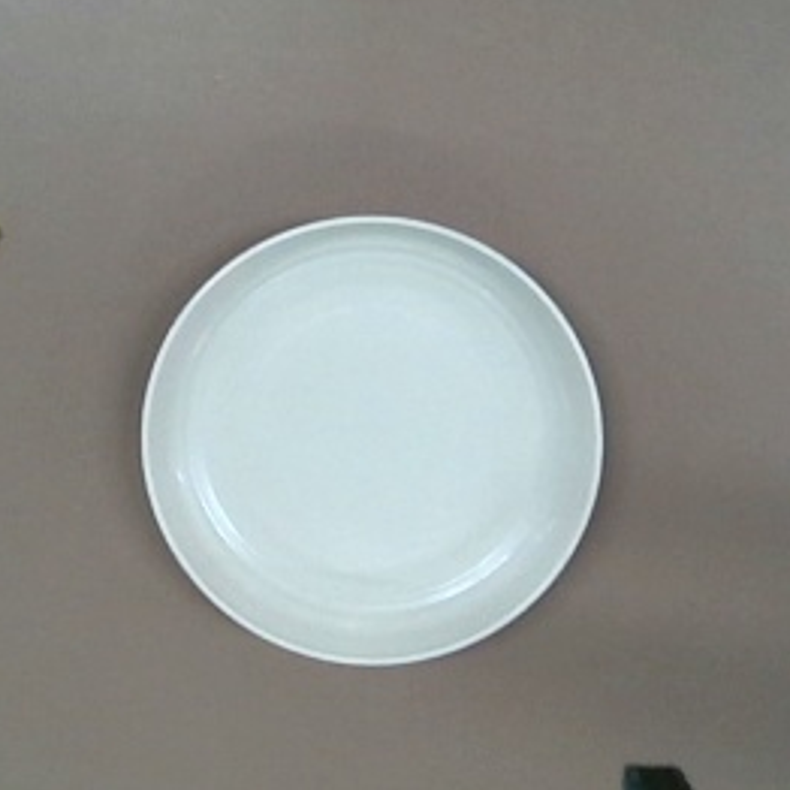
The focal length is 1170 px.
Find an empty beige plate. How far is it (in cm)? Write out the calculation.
Position in the image: (375, 441)
Edges: (140, 441), (604, 441)
Apparent size = 604 - 140 = 464 px
Actual size ≈ 20.1 cm
Distance = focal length · actual size / apparent size = 1170 · 20.1 / 464 = 50.7 cm
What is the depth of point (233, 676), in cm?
55.1
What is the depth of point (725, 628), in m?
0.537
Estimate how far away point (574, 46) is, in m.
0.499
